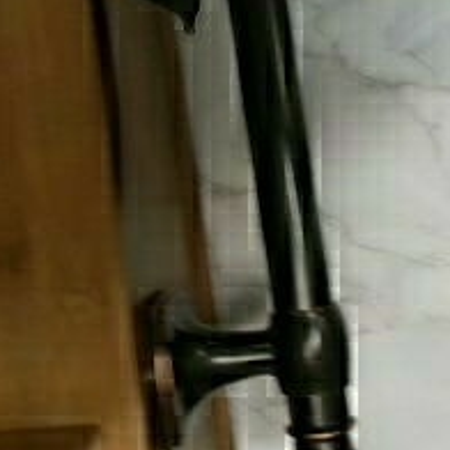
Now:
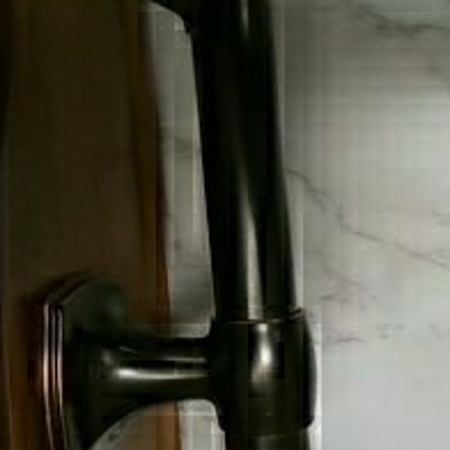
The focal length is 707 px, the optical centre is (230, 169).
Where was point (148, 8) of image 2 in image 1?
[181, 78]
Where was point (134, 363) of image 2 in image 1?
[219, 352]
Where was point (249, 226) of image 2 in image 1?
[298, 235]
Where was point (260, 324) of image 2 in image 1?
[309, 313]
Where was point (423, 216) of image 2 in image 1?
[414, 229]
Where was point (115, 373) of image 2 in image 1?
[207, 359]
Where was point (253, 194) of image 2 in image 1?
[296, 218]
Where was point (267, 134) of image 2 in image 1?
[303, 174]
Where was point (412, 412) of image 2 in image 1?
[417, 385]
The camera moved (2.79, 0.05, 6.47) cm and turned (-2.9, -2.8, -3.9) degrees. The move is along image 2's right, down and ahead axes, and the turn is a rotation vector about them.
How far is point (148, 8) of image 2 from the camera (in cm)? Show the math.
In image 1: (181, 78)
Lens distortion: small
With the camera's turn undone = (181, 78) rotated by (2.9, 2.8, 3.9) degrees = (223, 40)
Parallax in x = 223 − 148 = 75 px
Pixels from centre = 223 − 230 = -7 px
Depth = (focal length × move right − pixels from centre × move ahead) ÷ parallax = (707 × 2.79 − (-7) × 6.47) ÷ 75 = (1972.53 − (-45.29)) ÷ 75 = 2017.82 ÷ 75 = 26.9 cm
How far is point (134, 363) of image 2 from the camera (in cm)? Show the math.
In image 1: (219, 352)
Lens distortion: small
With the camera's turn undone = (219, 352) rotated by (2.9, 2.8, 3.9) degrees = (242, 314)
Parallax in x = 242 − 134 = 108 px
Pixels from centre = 242 − 230 = 12 px
Depth = (focal length × move right − pixels from centre × move ahead) ÷ parallax = (707 × 2.79 − 12 × 6.47) ÷ 108 = (1972.53 − 77.64) ÷ 108 = 1894.89 ÷ 108 = 17.5 cm
